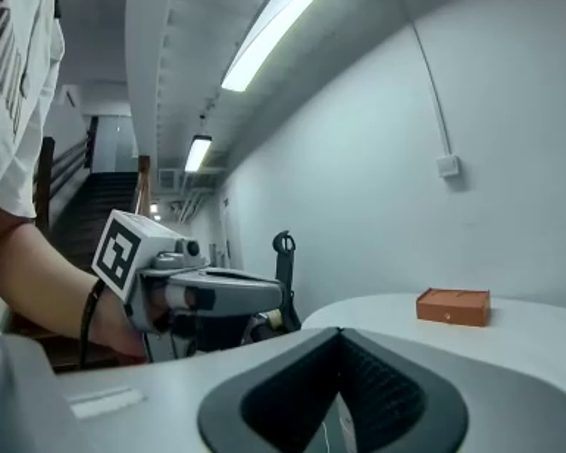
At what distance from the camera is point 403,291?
102.9cm

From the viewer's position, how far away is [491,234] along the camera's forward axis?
2.040 ft

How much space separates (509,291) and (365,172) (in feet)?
3.129

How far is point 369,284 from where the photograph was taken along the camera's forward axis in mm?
1244

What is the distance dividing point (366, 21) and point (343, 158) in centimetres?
94.4

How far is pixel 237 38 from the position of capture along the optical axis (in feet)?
4.608

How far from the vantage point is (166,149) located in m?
3.330

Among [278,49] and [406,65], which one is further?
[278,49]

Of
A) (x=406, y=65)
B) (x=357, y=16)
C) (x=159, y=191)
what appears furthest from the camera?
(x=159, y=191)

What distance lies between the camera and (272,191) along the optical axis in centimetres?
230.7

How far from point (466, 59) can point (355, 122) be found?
0.719 metres

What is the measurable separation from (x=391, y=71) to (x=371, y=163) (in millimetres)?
542

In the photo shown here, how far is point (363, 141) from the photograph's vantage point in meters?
1.185

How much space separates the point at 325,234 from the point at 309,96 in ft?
3.658

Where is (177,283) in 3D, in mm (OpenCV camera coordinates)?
(-96, 50, 198)

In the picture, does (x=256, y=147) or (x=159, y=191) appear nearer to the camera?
(x=256, y=147)

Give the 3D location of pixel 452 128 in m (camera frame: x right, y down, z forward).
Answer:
(0.708, -0.434, 0.722)

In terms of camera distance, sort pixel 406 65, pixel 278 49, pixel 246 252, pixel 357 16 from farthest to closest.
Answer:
pixel 246 252
pixel 278 49
pixel 357 16
pixel 406 65

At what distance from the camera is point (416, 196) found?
920 millimetres

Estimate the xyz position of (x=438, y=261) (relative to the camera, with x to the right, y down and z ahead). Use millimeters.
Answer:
(702, 167, 842)

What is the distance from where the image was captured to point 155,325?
20.9 centimetres

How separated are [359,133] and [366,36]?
660 millimetres

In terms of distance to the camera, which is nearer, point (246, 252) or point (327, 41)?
point (327, 41)
